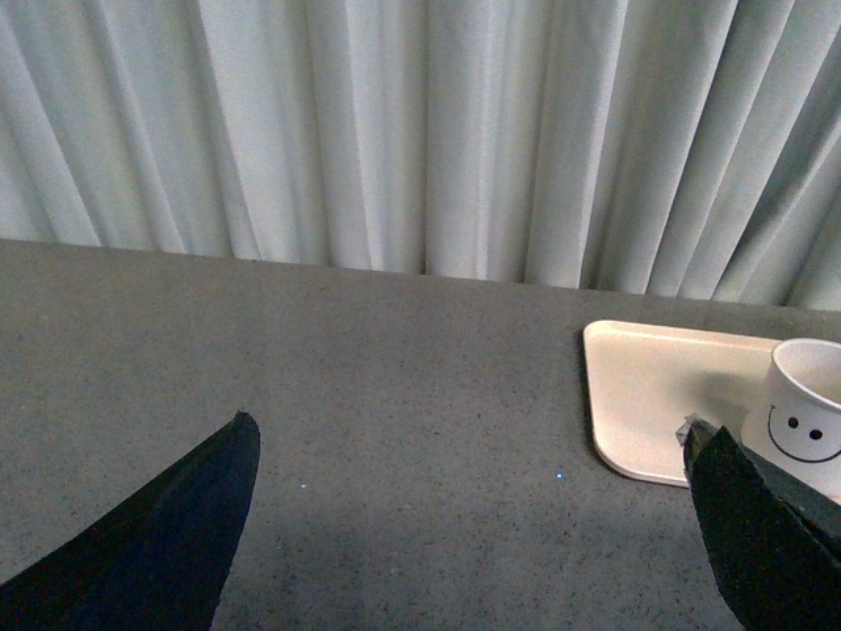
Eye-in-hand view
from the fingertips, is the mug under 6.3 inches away no
